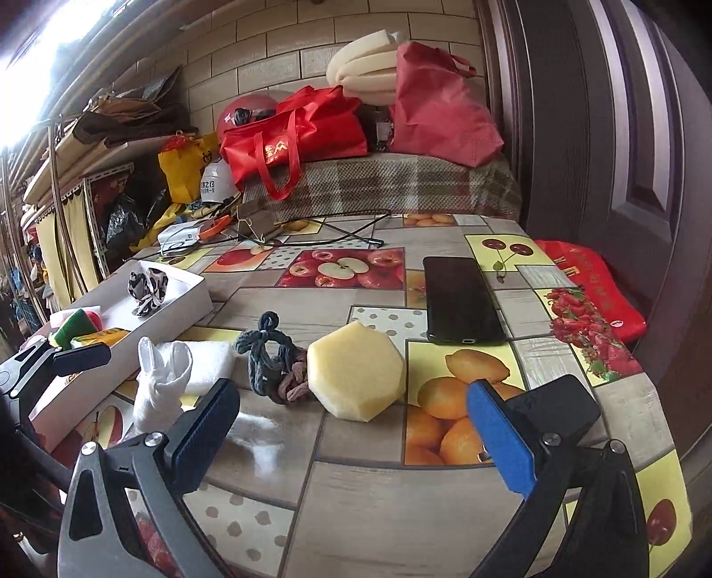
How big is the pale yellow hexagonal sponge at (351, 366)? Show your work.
True size ≈ 6.0 cm
Endpoints: (328, 334), (383, 409)
Apparent size = sqrt((383 - 328)^2 + (409 - 334)^2) = 93 px
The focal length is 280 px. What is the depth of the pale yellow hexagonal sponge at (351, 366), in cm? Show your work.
Depth = focal length * true size / apparent size = 280 * 6.0 / 93 = 18.1 cm
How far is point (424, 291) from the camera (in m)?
0.302
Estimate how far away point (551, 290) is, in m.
0.268
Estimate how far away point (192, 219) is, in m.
0.792
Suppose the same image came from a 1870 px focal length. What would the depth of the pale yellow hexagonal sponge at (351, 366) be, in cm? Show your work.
Depth = focal length * true size / apparent size = 1870 * 6.0 / 93 = 120.6 cm
